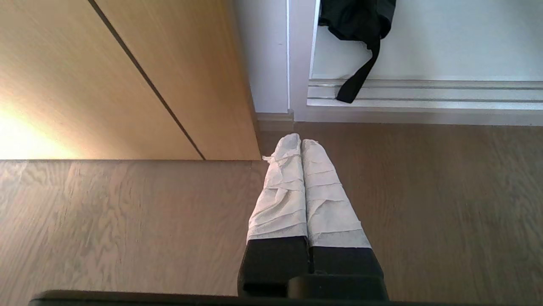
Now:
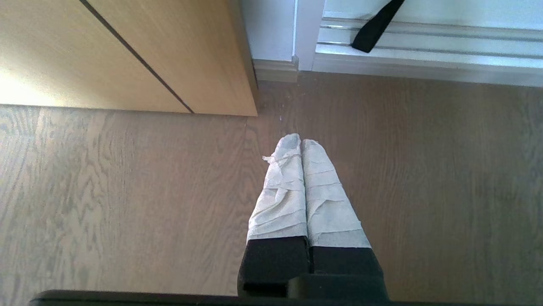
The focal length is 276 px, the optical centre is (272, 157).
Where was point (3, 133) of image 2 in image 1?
[36, 184]
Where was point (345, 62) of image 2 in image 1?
[332, 112]
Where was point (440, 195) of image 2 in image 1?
[431, 222]
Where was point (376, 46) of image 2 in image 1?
[357, 98]
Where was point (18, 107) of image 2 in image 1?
[53, 161]
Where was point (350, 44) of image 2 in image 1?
[335, 97]
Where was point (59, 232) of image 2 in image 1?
[75, 274]
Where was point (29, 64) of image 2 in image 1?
[78, 119]
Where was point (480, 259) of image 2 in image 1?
[479, 283]
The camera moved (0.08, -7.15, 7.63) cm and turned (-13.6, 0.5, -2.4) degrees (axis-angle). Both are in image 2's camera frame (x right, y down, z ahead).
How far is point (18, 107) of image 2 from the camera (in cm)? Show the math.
In image 1: (53, 161)
Lens distortion: small
Without the rotation = (53, 161) rotated by (13.6, -0.5, 2.4) degrees = (44, 85)
Shift in x = 44 − 18 = 26 px
Pixels from centre = 44 − 272 = -228 px
Depth = (focal length × move right − pixels from centre × move ahead) / shift = (276 × 0.08 − (-228) × 7.63) / 26 = (22.08 − (-1739.64)) / 26 = 1761.72 / 26 = 67.8 cm
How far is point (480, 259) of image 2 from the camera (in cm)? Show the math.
In image 1: (479, 283)
Lens distortion: small
Without the rotation = (479, 283) rotated by (13.6, -0.5, 2.4) degrees = (456, 217)
Shift in y = 217 − 259 = -42 px
Pixels from centre = 217 − 157 = 60 px
Depth = (focal length × move down − pixels from centre × move ahead) / shift = (276 × (-7.15) − 60 × 7.63) / (-42) = (-1973.4 − 457.8) / (-42) = -2431.2 / (-42) = 57.9 cm
